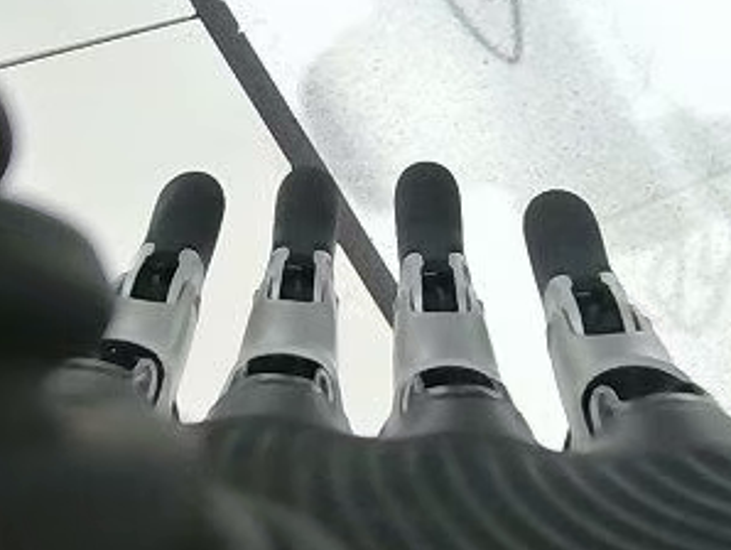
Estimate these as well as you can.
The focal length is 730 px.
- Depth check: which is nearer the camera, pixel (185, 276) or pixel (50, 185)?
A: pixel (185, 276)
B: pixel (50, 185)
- A
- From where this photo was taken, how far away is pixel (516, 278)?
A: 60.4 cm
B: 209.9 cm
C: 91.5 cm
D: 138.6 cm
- A
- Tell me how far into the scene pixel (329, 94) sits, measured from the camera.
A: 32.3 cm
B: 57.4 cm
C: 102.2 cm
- B
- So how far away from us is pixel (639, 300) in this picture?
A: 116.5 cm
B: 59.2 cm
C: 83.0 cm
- B
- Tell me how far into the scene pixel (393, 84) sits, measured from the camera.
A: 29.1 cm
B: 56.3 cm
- B
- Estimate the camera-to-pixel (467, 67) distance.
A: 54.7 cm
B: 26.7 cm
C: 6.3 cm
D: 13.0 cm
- A
